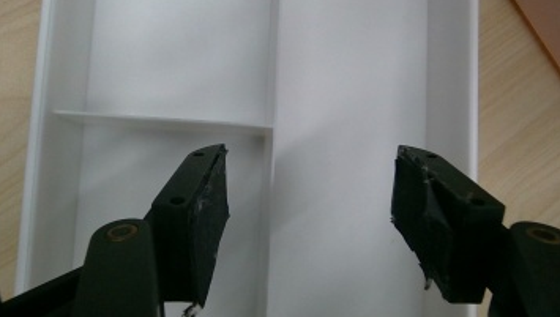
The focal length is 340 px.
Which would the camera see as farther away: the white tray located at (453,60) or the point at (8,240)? I'd go with the white tray located at (453,60).
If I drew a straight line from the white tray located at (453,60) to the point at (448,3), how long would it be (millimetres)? About 31 mm.
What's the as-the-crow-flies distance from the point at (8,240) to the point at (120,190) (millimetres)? Around 46 mm, point to point.
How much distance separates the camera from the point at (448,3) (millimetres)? About 164 mm from the camera.
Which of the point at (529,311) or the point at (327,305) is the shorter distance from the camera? That's the point at (529,311).
